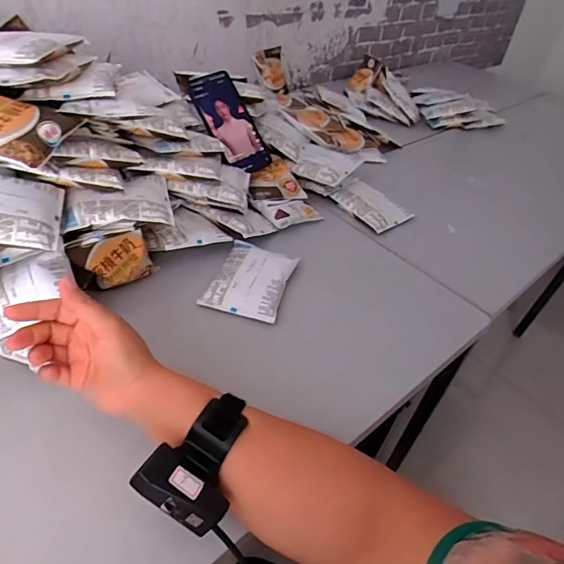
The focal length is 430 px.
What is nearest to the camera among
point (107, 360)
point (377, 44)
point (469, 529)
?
point (469, 529)

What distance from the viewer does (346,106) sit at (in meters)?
1.042

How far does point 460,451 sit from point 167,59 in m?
1.765

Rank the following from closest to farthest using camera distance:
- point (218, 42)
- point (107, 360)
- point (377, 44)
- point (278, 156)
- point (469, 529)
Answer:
1. point (469, 529)
2. point (107, 360)
3. point (278, 156)
4. point (218, 42)
5. point (377, 44)

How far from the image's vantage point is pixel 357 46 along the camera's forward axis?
4.449ft

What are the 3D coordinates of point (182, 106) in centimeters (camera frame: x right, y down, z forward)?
(-16.0, -28.1, 68.7)

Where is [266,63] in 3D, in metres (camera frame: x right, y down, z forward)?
(-0.041, -0.563, 1.105)

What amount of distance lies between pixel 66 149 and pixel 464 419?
173.0 cm

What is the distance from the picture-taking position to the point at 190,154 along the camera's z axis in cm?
59.9

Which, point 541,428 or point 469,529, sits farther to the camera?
point 541,428

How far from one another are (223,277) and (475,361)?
1.270m

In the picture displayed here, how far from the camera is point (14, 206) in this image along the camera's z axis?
431 millimetres

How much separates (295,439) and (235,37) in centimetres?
97.4

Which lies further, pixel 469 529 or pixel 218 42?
pixel 218 42

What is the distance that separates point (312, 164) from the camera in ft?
2.465

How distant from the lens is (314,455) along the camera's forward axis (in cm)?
33.7

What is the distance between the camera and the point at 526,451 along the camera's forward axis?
1552 mm

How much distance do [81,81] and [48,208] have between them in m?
0.154

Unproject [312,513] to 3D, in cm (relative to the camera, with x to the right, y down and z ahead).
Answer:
(2.3, 17.6, 32.5)

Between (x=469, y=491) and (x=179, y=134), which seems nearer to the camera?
(x=179, y=134)

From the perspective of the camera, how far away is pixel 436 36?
1603 millimetres

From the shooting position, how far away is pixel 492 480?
1704 mm

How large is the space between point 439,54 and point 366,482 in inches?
69.74
